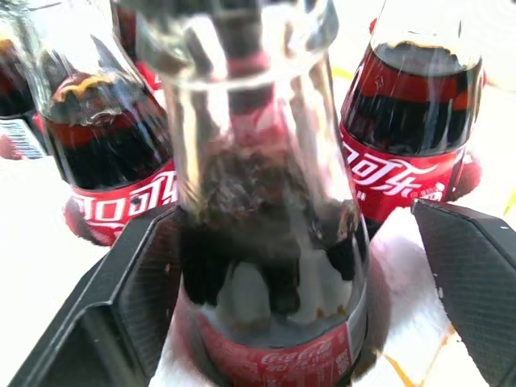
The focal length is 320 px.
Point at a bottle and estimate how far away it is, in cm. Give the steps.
Pixel: (413, 100)
Edges: (345, 97), (470, 132)
Size in pixels = √((470 - 345)² + (132 - 97)²) = 130 px
Physical size ≈ 4.5 cm
Distance from the camera = focal length · physical size / size in pixels = 320 · 4.5 / 130 = 11.1 cm
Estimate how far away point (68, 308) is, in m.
0.057
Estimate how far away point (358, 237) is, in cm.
7.9
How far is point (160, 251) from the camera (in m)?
0.074
